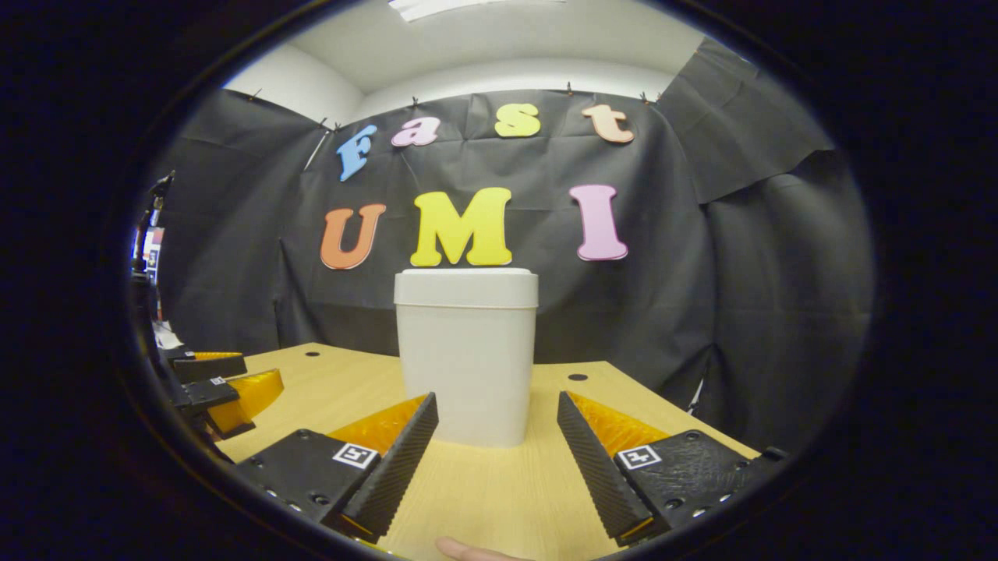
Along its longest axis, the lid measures 18.5 cm.
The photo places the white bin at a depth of 29.6 cm.
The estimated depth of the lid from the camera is 29.2 cm.
